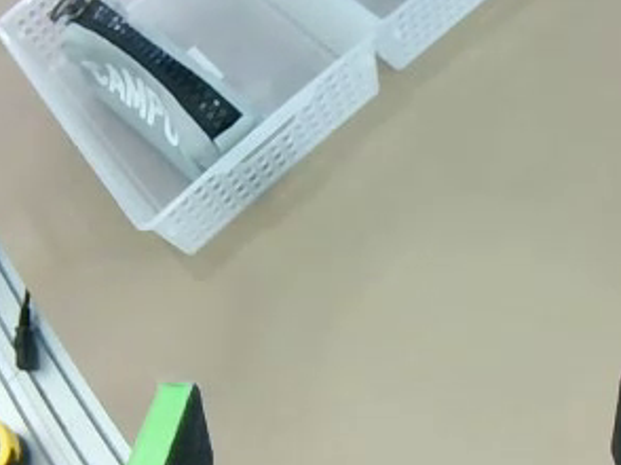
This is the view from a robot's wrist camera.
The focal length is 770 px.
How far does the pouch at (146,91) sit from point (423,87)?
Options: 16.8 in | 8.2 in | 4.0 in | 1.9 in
8.2 in

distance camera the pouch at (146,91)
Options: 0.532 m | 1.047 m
0.532 m

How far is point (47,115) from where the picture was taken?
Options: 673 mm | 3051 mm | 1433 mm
673 mm

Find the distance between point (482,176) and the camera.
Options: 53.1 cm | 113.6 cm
53.1 cm

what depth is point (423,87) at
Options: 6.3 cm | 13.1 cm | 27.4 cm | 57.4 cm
57.4 cm

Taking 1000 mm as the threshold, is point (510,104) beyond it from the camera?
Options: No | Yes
No

